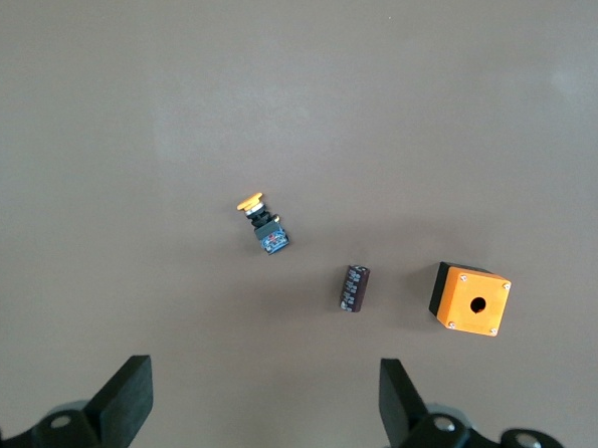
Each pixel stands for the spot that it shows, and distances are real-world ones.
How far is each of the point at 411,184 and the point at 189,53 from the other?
1.136 ft

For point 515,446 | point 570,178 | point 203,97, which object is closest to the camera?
point 515,446

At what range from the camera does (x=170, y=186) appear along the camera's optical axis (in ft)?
1.749

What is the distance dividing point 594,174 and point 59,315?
79.2cm

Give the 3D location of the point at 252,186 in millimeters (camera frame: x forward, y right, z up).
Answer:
(537, -64, 52)

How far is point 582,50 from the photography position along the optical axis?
1.721ft

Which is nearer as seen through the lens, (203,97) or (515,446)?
(515,446)

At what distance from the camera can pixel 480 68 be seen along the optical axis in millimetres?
523

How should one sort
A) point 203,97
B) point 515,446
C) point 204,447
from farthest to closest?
1. point 204,447
2. point 203,97
3. point 515,446

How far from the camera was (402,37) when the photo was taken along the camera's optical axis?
51.4cm

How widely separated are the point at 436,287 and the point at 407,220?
0.107 metres

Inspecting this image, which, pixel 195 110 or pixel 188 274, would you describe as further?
pixel 188 274

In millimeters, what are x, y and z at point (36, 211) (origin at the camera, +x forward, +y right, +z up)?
(532, -364, 17)

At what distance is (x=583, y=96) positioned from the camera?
53.4 cm

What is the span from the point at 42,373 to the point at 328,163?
1.709 ft

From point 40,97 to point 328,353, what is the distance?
533 mm

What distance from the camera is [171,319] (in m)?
0.562

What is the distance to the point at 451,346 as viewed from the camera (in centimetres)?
58.3

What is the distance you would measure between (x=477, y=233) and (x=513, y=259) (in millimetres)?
68

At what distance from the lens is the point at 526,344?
587mm

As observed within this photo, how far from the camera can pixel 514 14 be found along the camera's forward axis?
514 millimetres

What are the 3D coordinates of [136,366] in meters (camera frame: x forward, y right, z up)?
(0.137, -0.058, -0.051)

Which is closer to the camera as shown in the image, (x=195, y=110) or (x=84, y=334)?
(x=195, y=110)
